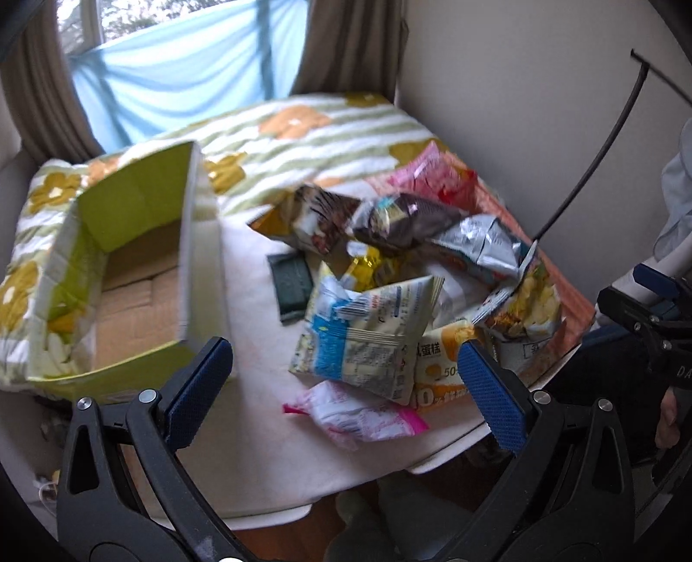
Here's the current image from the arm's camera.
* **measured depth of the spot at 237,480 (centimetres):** 18.3
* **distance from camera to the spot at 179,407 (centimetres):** 6.2
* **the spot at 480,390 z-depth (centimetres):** 8.3
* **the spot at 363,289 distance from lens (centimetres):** 27.3
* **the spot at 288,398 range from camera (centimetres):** 24.0
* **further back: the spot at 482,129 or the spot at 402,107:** spot at 402,107
